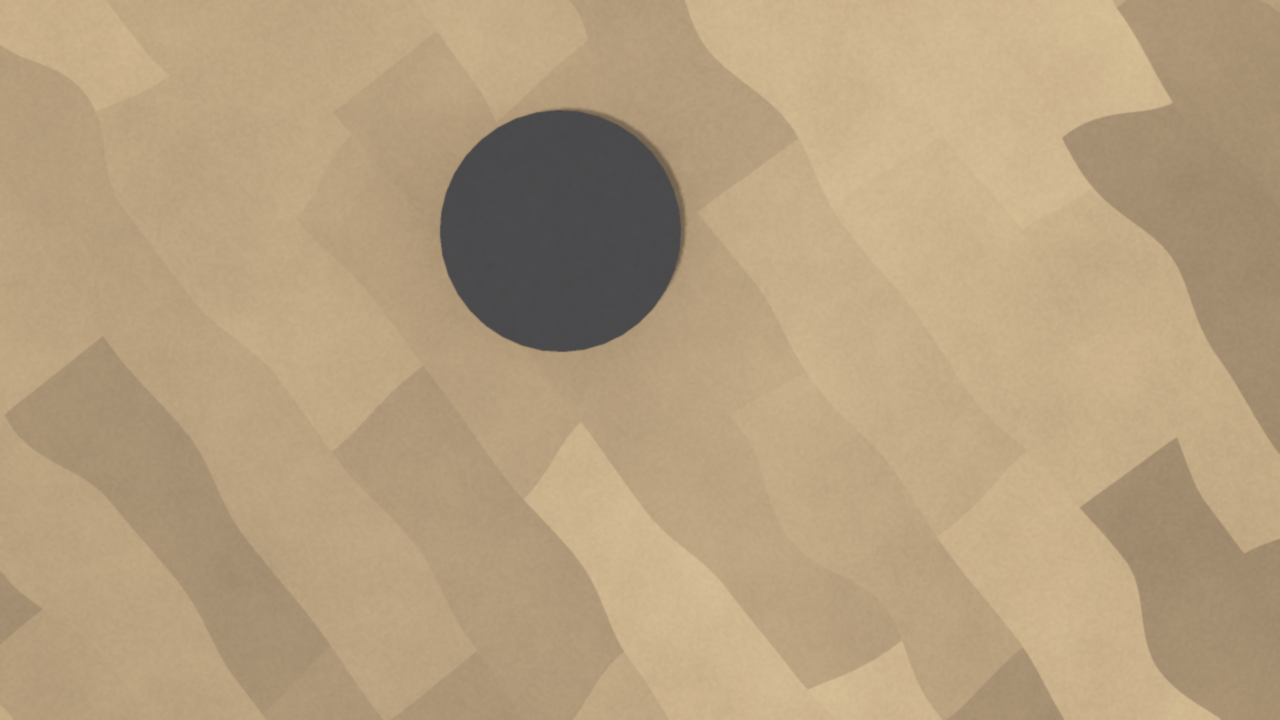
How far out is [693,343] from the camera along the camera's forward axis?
30.7 centimetres

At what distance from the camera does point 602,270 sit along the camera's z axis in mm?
289

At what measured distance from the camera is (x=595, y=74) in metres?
0.304

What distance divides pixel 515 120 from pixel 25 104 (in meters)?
0.086

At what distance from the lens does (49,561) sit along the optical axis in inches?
12.22

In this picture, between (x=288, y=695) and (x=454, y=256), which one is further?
(x=288, y=695)

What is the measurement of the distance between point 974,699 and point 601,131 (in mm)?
118

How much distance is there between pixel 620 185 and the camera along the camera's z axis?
11.33 inches

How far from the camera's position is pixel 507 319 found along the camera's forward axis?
0.289 meters

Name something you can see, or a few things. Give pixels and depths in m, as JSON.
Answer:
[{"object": "cap", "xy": [560, 231], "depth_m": 0.288}]

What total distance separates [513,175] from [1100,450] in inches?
4.37

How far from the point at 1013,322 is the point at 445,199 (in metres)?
0.099

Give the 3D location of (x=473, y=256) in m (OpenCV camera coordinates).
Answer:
(-0.027, -0.017, 0.289)

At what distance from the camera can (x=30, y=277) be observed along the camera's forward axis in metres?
0.307

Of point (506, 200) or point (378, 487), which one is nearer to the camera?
point (506, 200)

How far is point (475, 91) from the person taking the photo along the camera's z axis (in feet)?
0.999

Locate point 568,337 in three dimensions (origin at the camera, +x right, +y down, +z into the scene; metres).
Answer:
(-0.012, -0.004, 0.289)
